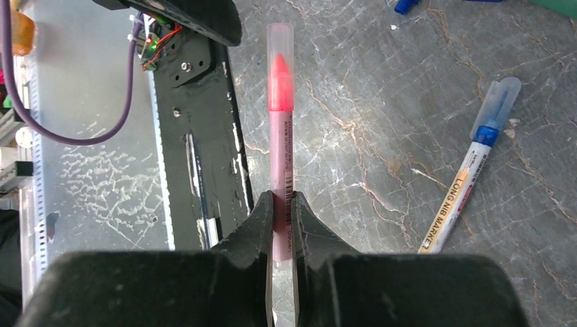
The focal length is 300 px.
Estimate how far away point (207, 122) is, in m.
0.320
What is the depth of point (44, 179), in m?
0.533
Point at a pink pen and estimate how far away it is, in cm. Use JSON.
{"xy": [279, 30], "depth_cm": 13.0}
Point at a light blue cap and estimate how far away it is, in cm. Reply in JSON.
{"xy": [499, 98], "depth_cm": 18.0}
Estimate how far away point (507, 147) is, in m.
0.183
